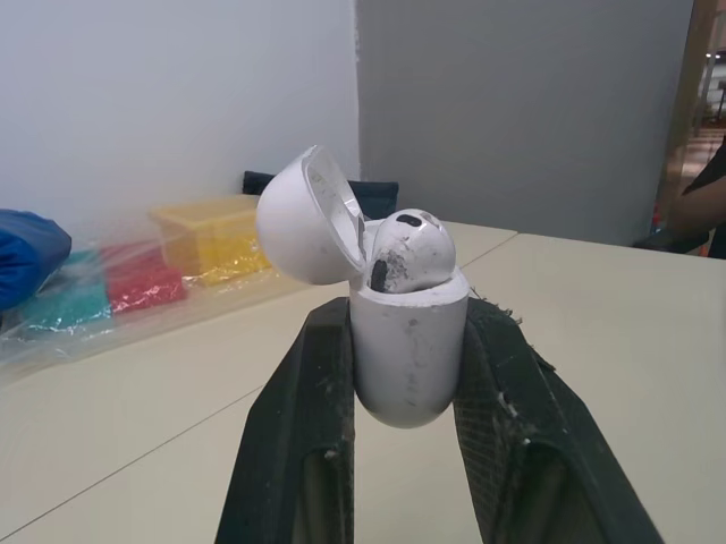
**Does the earbud fit in 3 centimeters of space side to side? (Y/N)**
Y

**Please tell me the depth of the earbud as seen from the camera. Use a full sentence.**
Relative to the camera, the earbud sits at a depth of 7.1 centimeters.

